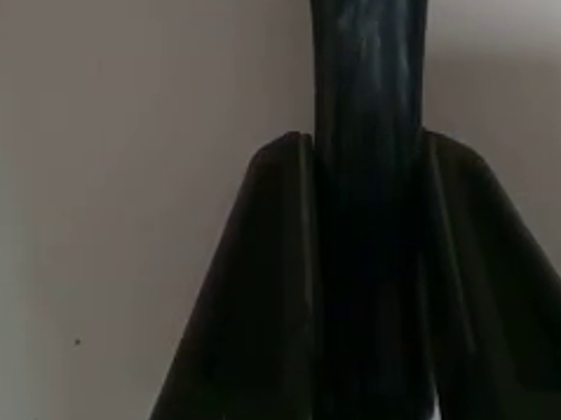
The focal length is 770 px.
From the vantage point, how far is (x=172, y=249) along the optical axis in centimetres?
15.0

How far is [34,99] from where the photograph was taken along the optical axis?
14.5cm

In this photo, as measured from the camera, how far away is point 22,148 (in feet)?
0.486

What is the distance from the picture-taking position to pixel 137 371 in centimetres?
15.6

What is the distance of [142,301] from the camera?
0.152m

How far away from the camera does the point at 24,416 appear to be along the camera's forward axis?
0.158m
